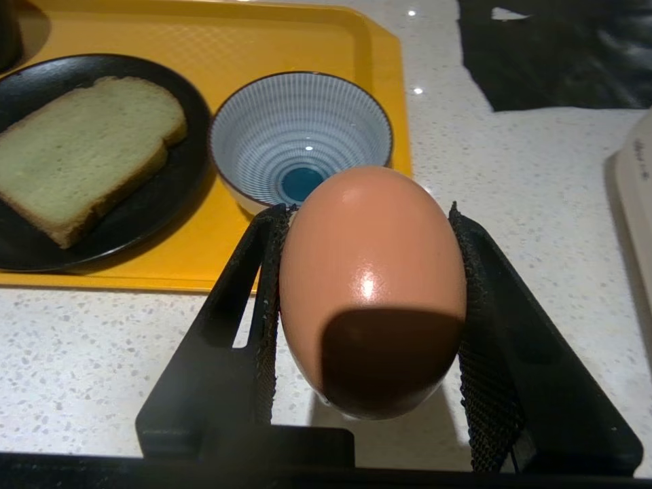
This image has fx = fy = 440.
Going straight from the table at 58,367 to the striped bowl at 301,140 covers 21.5 cm.
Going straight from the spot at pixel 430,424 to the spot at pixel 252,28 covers 37.9 cm.
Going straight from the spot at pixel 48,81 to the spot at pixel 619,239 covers 46.0 cm.
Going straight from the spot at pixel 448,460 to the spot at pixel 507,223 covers 16.8 cm.
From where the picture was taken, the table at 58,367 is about 25.9 cm away.
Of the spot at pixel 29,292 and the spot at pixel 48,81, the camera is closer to the spot at pixel 29,292.
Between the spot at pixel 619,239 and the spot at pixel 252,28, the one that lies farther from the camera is the spot at pixel 252,28.
